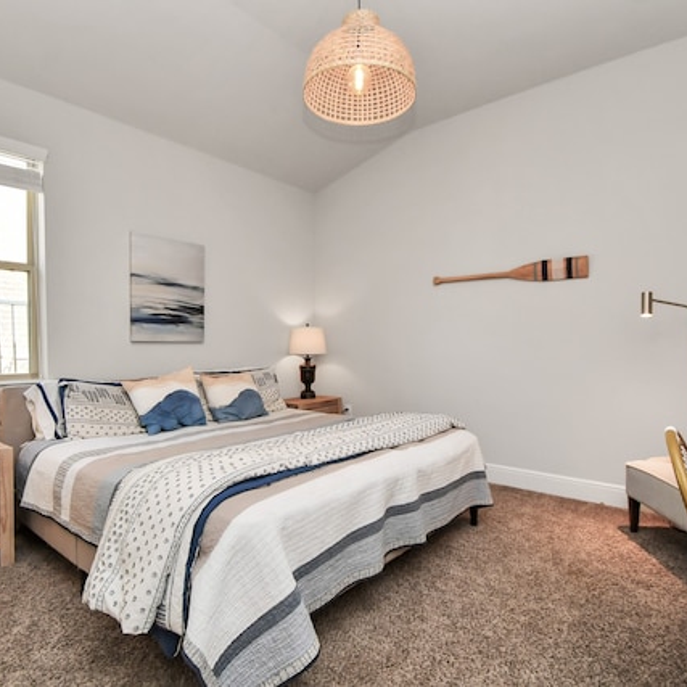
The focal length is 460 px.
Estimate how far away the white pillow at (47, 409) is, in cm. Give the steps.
Endpoints: (42, 380), (46, 439)
Actual span ≈ 34.9 cm
Span in the image = sqrt((46 - 42)^2 + (439 - 380)^2) = 59 px
Depth = focal length * actual span / span in the image = 460 * 34.9 / 59 = 272.1 cm
